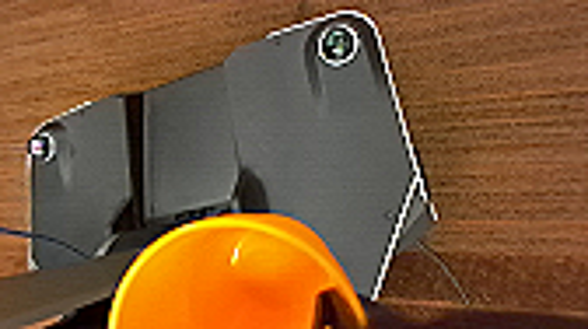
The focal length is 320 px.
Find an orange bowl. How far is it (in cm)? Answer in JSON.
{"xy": [229, 274], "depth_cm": 15.0}
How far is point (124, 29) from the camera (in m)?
0.78
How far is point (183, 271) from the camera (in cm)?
12.9
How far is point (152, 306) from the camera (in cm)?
11.3
